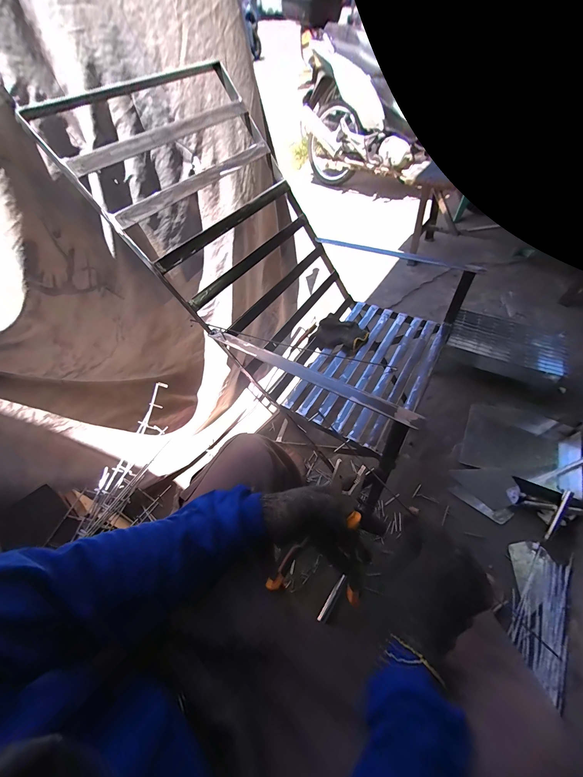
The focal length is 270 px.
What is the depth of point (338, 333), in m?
0.693
